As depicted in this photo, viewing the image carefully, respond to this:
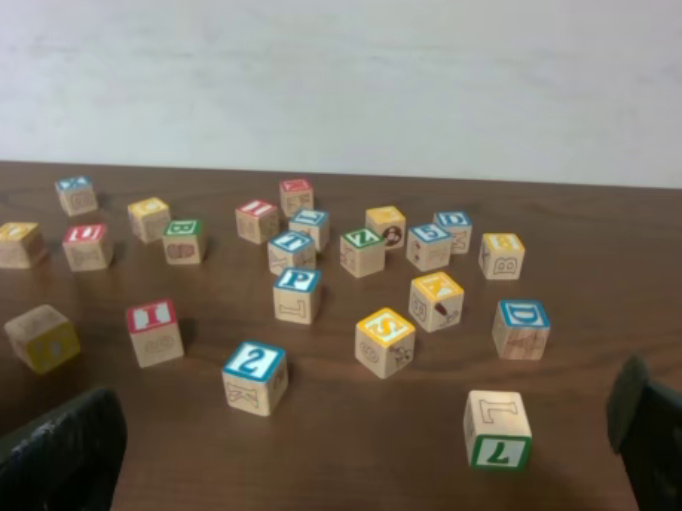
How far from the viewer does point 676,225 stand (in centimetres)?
49.1

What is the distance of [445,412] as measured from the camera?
295mm

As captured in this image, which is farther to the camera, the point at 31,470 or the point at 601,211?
the point at 601,211

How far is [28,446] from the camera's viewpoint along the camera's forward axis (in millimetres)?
71

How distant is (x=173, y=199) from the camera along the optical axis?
553mm

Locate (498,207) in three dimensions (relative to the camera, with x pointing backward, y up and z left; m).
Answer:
(-0.531, 0.054, -0.177)

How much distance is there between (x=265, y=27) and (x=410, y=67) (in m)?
0.17

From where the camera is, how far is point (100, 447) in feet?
0.28

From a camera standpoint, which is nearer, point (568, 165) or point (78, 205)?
point (78, 205)

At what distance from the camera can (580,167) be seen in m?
0.57

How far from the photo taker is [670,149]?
1.789 ft

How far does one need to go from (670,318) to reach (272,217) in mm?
349

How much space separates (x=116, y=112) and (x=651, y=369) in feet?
2.02

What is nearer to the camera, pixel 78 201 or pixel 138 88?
pixel 78 201

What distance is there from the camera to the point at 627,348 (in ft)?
1.11

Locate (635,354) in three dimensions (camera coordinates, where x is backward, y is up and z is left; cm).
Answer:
(-33.4, -7.1, -21.0)

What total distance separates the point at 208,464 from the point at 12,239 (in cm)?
28.4

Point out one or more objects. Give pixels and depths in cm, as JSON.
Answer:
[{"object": "green-edged block", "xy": [498, 430], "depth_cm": 24.7}]
